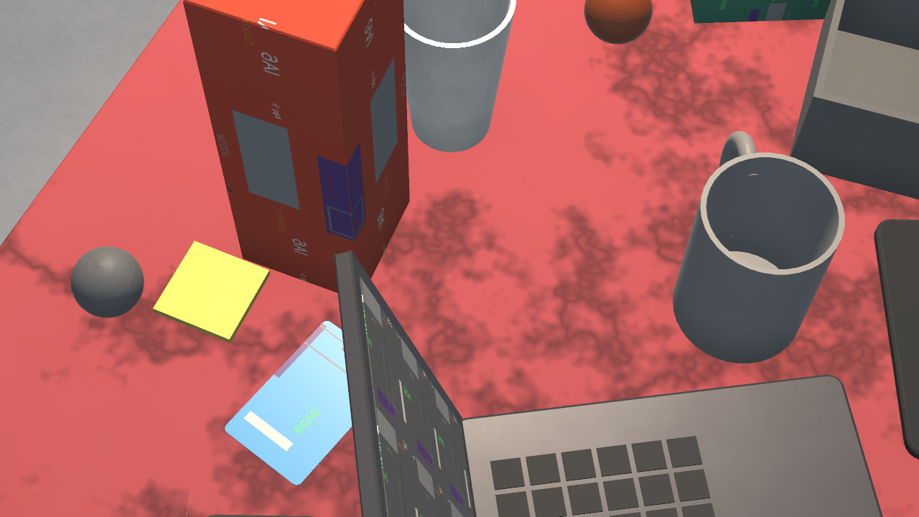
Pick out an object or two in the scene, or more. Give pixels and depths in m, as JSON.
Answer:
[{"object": "card", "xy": [299, 408], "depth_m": 0.785}, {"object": "ball", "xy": [107, 281], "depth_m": 0.782}]

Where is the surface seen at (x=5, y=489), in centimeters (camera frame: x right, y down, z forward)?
(-24.0, 12.2, 76.1)

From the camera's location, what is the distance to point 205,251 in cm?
83.0

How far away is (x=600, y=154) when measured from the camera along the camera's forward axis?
87.4cm

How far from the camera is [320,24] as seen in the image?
63.0cm

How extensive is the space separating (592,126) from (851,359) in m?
0.21

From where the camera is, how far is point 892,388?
2.615ft

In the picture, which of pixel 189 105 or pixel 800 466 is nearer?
pixel 800 466

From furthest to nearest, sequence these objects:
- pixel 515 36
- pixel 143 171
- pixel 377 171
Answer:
pixel 515 36, pixel 143 171, pixel 377 171

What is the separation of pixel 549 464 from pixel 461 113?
0.21 meters

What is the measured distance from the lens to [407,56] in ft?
2.62

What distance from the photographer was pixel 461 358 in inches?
31.61

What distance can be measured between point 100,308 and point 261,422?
10.9 centimetres

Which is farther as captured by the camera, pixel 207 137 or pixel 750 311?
pixel 207 137

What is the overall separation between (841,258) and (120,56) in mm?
1393

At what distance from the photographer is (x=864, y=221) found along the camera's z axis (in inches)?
33.53

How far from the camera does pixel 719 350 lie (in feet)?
2.61

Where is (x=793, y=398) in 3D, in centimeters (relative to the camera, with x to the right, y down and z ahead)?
(18.1, 7.6, 78.0)
